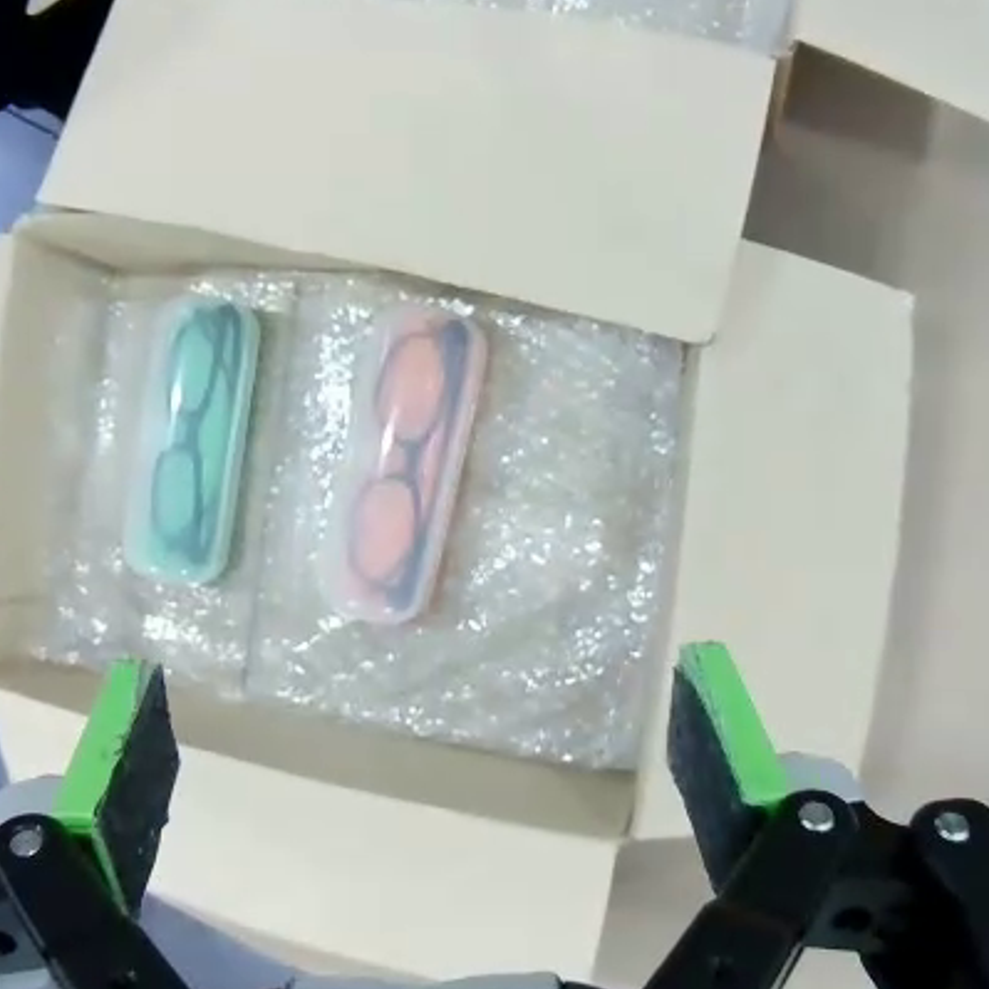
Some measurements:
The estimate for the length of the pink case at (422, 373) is 16.8cm.
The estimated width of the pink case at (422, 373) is 6.2cm.
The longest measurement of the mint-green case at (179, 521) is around 16.1cm.
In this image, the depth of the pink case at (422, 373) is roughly 47.8cm.
